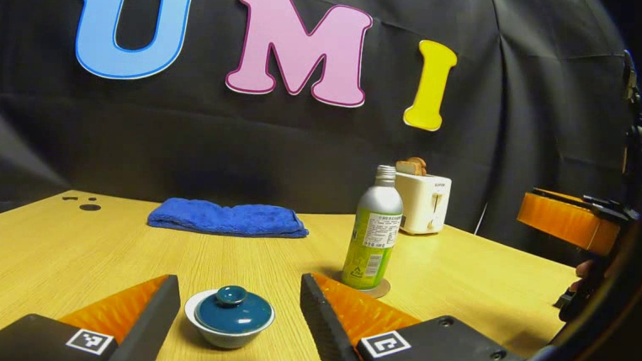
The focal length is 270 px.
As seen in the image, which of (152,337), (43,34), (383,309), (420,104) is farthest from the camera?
(420,104)

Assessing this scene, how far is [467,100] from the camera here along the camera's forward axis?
2.769 feet

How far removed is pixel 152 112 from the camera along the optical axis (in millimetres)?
558

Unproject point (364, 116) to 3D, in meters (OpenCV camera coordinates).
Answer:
(0.132, -0.203, 0.763)

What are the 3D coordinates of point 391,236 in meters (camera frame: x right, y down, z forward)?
(0.097, 0.085, 0.350)

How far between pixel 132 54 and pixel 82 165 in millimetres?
376

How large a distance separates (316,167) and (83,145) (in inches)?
25.87

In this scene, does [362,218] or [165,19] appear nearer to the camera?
[362,218]

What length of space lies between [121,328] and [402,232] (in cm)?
73.7

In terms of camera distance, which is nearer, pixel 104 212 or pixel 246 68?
pixel 104 212

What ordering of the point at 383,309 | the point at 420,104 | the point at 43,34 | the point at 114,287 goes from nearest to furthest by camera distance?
the point at 383,309
the point at 114,287
the point at 43,34
the point at 420,104

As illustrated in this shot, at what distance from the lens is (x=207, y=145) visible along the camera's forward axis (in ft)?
2.09

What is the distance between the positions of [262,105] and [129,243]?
0.48 meters

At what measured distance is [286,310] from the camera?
28.6 centimetres

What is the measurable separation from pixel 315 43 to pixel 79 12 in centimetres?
66.3

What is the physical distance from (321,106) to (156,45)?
0.47 meters

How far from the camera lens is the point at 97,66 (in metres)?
0.44

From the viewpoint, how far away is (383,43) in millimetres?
711

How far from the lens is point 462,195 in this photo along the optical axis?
0.96 meters

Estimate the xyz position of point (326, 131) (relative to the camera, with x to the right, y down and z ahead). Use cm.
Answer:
(1.6, -15.0, 73.9)

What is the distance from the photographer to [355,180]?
32.54 inches

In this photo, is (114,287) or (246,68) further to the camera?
(246,68)

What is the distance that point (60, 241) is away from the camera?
0.28m
